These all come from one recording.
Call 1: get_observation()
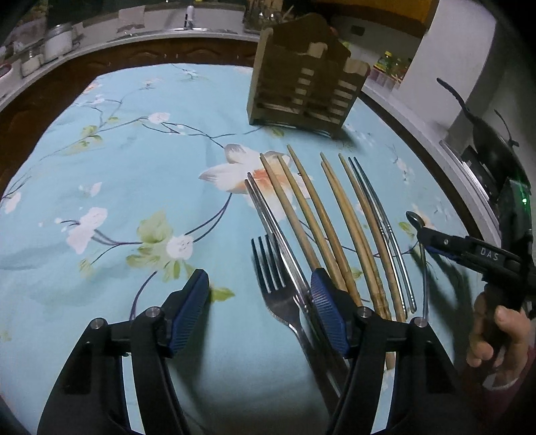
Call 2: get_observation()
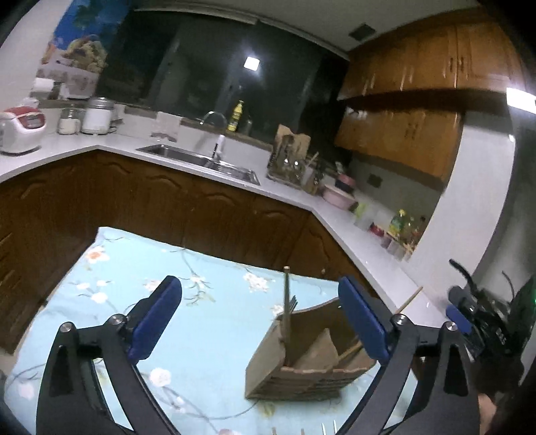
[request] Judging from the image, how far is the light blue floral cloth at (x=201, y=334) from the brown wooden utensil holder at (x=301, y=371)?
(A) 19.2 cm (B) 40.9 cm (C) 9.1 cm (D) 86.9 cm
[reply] (A)
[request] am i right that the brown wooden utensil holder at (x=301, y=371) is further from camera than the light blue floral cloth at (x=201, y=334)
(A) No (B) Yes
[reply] (A)
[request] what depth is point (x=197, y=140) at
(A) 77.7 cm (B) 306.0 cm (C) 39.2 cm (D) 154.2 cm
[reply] (D)
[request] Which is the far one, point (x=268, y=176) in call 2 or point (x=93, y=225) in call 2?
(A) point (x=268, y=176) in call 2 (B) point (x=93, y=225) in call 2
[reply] (A)
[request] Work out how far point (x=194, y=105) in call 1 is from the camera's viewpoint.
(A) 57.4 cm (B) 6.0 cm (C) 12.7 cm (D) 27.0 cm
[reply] (D)
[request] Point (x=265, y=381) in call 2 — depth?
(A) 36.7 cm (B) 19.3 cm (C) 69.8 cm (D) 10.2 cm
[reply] (B)
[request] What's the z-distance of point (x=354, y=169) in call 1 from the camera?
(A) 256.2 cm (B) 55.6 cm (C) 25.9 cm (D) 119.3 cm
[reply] (C)
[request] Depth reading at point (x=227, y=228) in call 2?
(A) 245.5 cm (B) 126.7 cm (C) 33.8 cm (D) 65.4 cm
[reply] (B)
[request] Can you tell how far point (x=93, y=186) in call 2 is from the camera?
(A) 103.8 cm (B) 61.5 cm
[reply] (A)
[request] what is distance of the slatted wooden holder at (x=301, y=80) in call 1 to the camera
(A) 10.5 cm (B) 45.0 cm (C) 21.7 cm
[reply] (C)
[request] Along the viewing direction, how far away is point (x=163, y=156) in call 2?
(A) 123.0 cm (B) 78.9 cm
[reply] (A)
